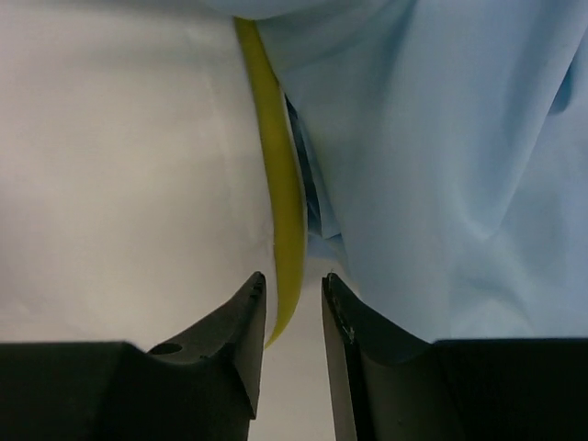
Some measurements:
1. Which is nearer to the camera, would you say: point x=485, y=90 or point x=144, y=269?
point x=485, y=90
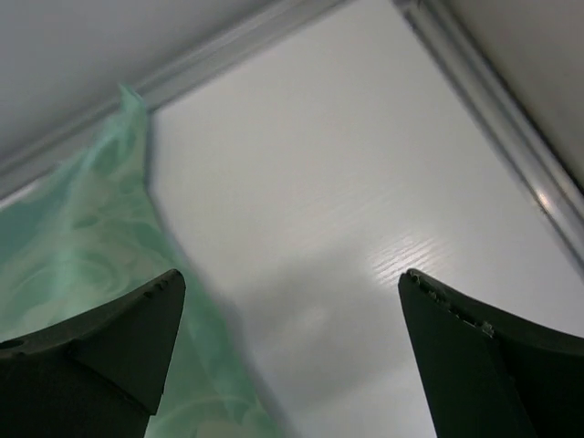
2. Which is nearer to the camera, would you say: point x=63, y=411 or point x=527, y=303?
point x=63, y=411
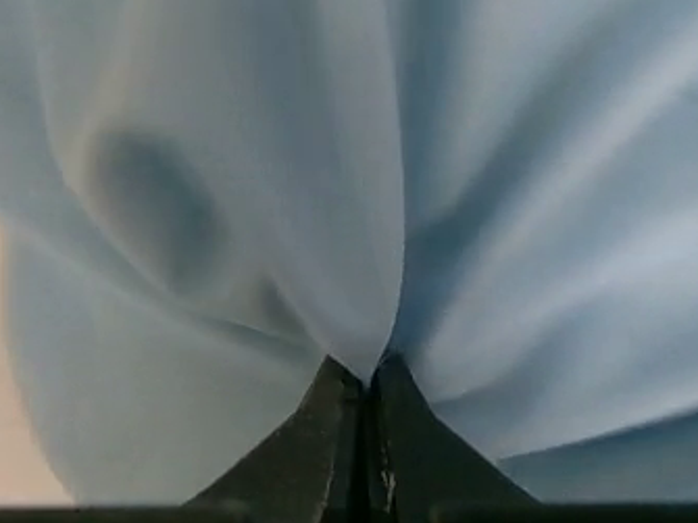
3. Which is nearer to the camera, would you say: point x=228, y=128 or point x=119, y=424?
point x=228, y=128
